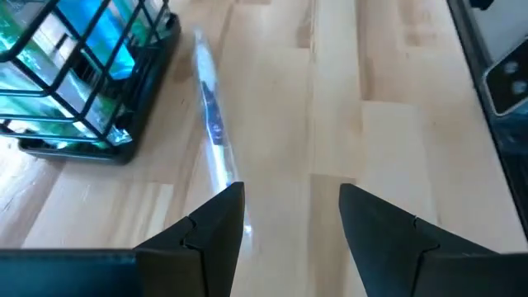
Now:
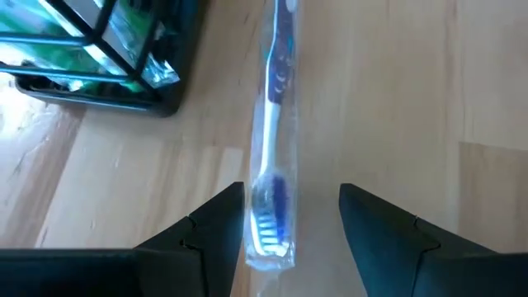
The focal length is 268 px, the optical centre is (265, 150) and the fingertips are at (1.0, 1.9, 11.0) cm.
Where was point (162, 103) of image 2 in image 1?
[120, 155]
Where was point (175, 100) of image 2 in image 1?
[129, 154]
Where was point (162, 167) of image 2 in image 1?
[117, 198]
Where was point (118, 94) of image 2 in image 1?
[91, 150]
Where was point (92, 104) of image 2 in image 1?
[71, 157]
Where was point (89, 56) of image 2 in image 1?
[73, 127]
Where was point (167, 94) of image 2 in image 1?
[124, 150]
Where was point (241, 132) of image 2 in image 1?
[172, 173]
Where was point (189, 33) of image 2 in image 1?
[142, 111]
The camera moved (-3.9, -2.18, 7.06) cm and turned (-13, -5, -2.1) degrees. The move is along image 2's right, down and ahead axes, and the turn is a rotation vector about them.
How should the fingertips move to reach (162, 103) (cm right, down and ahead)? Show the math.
Same point in image 1: (120, 155)
Lens distortion: small, but the point shifts too little to triangulate reliably
Depth by eye ≈ 12.7 cm
Right of the camera = (x − centre x) × depth / focal length = (162 − 265) × 12.7 / 268 = -4.9 cm
Down from the camera = (y − centre y) × depth / focal length = (103 − 150) × 12.7 / 268 = -2.2 cm
Offset = (right, down, depth) − fingertips = (-4.9, -2.2, 12.7) − (1.0, 1.9, 11.0) = (-5.9, -4.1, 1.7) cm
Would closing now pinch that exact spot? no
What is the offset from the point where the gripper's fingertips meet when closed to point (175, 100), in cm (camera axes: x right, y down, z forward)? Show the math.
Same point in image 1: (129, 154)
Lens distortion: small
Without the rotation = (129, 154) rotated by (13, 5, 2.1) degrees = (155, 89)
Disparity in x = 155 − 175 = -20 px
Pixels from centre = 155 − 265 = -110 px
Depth = (focal length × move right − pixels from centre × move ahead) / disparity = (268 × (-3.9) − (-110) × 7.06) / (-20) = (-1045.2 − (-776.6)) / (-20) = -268.6 / (-20) = 13.4 cm
Right of the camera = (x − centre x) × depth / focal length = (175 − 265) × 13.4 / 268 = -4.5 cm
Down from the camera = (y − centre y) × depth / focal length = (100 − 150) × 13.4 / 268 = -2.5 cm
Offset = (right, down, depth) − fingertips = (-4.5, -2.5, 13.4) − (1.0, 1.9, 11.0) = (-5.5, -4.4, 2.4) cm
Would closing now pinch that exact spot? no
